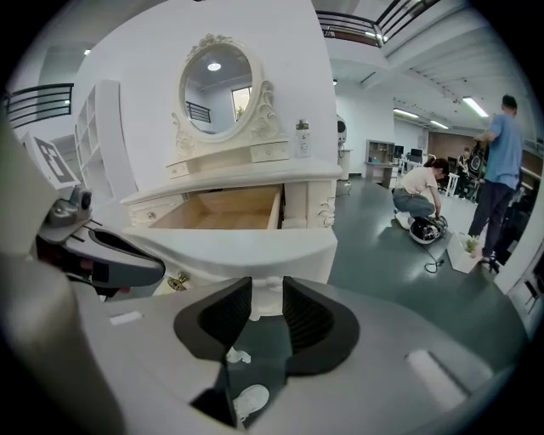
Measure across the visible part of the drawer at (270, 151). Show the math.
Real span ≈ 17.0 cm
Endpoints: (250, 154), (288, 150)
Apparent span = √((288 − 250)² + (154 − 150)²) = 38 px
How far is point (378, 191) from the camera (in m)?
2.080
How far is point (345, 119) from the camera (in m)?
2.406
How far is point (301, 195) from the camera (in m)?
0.362
